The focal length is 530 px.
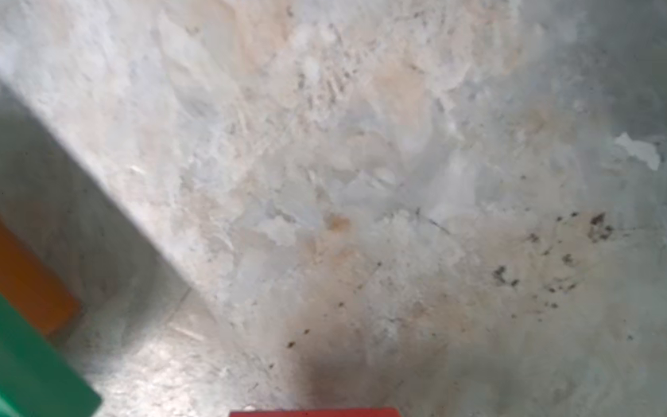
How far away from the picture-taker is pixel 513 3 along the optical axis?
115 mm

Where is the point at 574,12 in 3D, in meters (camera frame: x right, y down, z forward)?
(0.048, -0.036, 0.116)

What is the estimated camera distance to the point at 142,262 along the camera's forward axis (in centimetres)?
11.4

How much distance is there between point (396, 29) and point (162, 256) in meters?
0.07

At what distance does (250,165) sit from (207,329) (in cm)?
3.5

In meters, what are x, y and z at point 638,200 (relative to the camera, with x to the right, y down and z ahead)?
(0.066, -0.001, 0.122)

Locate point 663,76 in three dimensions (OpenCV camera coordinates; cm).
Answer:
(6.8, -2.5, 11.9)

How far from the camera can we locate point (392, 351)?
0.12 meters

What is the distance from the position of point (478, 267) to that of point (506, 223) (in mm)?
11

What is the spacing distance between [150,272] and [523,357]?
3.40 inches

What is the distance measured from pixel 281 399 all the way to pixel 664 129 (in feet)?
0.33

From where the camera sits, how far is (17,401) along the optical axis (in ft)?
0.25

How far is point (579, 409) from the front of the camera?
0.13 metres

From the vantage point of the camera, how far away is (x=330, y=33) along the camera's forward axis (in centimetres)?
11.2

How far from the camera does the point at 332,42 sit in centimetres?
11.2

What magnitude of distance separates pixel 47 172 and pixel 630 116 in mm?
123

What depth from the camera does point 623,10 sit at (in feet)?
0.38

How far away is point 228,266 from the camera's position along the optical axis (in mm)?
115
